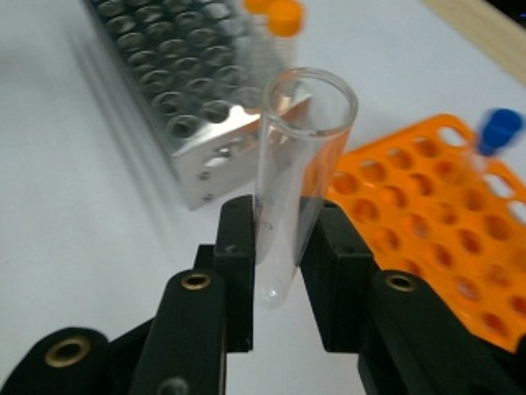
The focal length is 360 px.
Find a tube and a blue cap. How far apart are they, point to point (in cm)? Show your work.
Tube: pixel (308, 99), depth ≈ 6.3 cm
Blue cap: pixel (503, 125), depth ≈ 15.8 cm
Difference in the image plane ≈ 10.6 cm
Depth difference = 15.8 − 6.3 = 9.5 cm
Distance = √(difference in the image plane² + depth difference²) = √(10.6² + 9.5²) = 14.2 cm
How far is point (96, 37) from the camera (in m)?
0.377
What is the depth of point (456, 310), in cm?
19.6
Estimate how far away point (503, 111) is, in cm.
16.1
